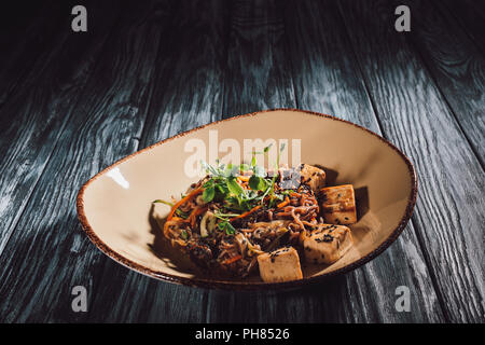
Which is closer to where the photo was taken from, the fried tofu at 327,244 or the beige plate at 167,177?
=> the fried tofu
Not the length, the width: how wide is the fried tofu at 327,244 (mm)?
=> around 36 millimeters
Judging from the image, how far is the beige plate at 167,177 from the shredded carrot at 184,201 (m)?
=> around 0.044 meters
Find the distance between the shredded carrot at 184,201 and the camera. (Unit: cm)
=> around 53.1 centimeters
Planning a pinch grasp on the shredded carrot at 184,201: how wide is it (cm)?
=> around 0.4 centimeters
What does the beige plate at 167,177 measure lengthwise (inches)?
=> around 10.5 inches
